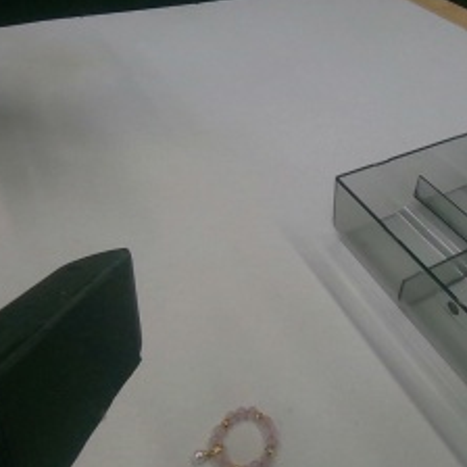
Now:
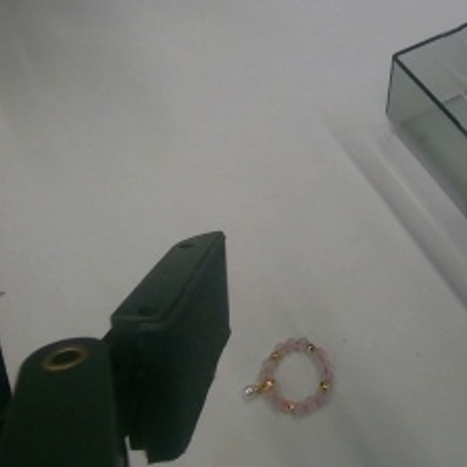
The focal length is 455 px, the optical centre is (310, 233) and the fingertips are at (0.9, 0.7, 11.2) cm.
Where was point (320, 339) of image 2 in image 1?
[268, 408]
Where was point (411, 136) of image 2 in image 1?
[355, 243]
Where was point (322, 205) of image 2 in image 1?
[275, 295]
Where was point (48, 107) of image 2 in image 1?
[46, 211]
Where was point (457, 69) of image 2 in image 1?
[391, 193]
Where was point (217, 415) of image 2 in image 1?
out of view
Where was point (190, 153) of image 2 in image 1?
[164, 250]
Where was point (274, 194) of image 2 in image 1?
[233, 285]
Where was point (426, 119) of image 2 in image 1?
[366, 230]
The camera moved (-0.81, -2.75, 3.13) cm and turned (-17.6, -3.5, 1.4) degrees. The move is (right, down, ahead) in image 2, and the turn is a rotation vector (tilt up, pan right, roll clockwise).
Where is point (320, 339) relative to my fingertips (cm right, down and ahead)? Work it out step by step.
Match in image 1: (268, 408)
Lens distortion: small
Corrected for the turn = (268, 408) rotated by (17.6, 3.5, -1.4) degrees = (300, 261)
Shift in y = 261 - 339 = -78 px
Pixels from centre = 261 - 233 = 28 px
Depth = (focal length × move down - pixels from centre × move ahead) / shift = (455 × (-2.75) - 28 × 3.13) / (-78) = (-1251.25 - 87.64) / (-78) = -1338.89 / (-78) = 17.2 cm
Right of the camera = (x - centre x) × depth / focal length = (320 - 310) × 17.2 / 455 = 0.4 cm
Down from the camera = (y - centre y) × depth / focal length = (339 - 233) × 17.2 / 455 = 4.0 cm
From the fingertips = (right, down, depth) - fingertips = (0.4, 4.0, 17.2) - (0.9, 0.7, 11.2) = (-0.5, 3.3, 6.0) cm
Would closing now pinch that exact spot? no
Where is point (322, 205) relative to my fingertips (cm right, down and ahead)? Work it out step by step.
Match in image 1: (275, 295)
Lens distortion: small
Corrected for the turn = (275, 295) rotated by (17.6, 3.5, -1.4) degrees = (303, 155)
Shift in y = 155 - 205 = -50 px
Pixels from centre = 155 - 233 = -78 px
Depth = (focal length × move down - pixels from centre × move ahead) / shift = (455 × (-2.75) - (-78) × 3.13) / (-50) = (-1251.25 - (-244.14)) / (-50) = -1007.11 / (-50) = 20.1 cm
Right of the camera = (x - centre x) × depth / focal length = (322 - 310) × 20.1 / 455 = 0.5 cm
Down from the camera = (y - centre y) × depth / focal length = (205 - 233) × 20.1 / 455 = -1.2 cm
From the fingertips = (right, down, depth) - fingertips = (0.5, -1.2, 20.1) - (0.9, 0.7, 11.2) = (-0.4, -1.9, 8.9) cm
Would closing now pinch that exact spot? no
